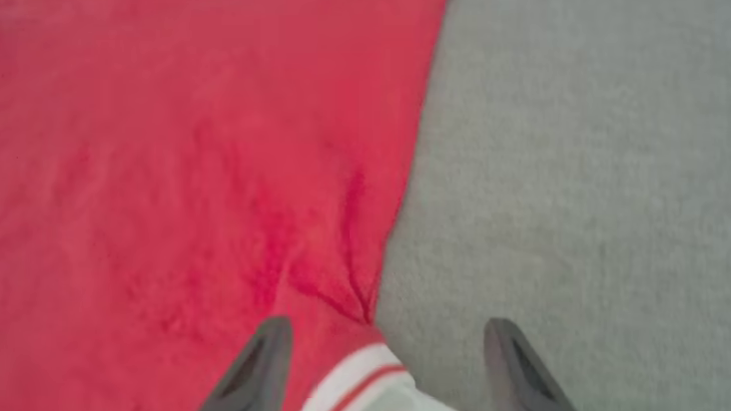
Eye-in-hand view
Can you tell how far pixel x=592, y=323 is from the camera in inches? No need to be exact. 7
Can you tell how far pixel x=275, y=333 is from the camera in inches? No need to be exact. 4
Can you tell how far pixel x=680, y=288 is from the camera in inches? No need to be exact. 7
Can you tell how far pixel x=564, y=216 is from the camera in inches? No need to be exact. 8
Can you tell how far pixel x=7, y=386 is from the camera in inches? No need to be exact. 8
Can you tell how far pixel x=308, y=64 is from the camera in inches? No need to be exact. 11
